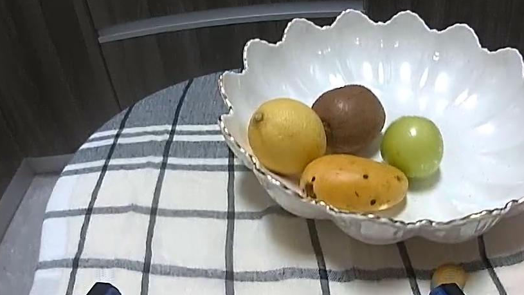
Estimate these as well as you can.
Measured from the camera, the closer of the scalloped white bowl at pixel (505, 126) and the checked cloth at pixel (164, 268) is the checked cloth.
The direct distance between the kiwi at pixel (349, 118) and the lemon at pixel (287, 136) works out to 0.059 meters.
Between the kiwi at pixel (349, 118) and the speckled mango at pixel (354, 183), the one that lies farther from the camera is the kiwi.
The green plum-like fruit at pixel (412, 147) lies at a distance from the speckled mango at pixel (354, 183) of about 0.059 meters.
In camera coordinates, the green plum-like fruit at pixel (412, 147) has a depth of 0.273 meters.
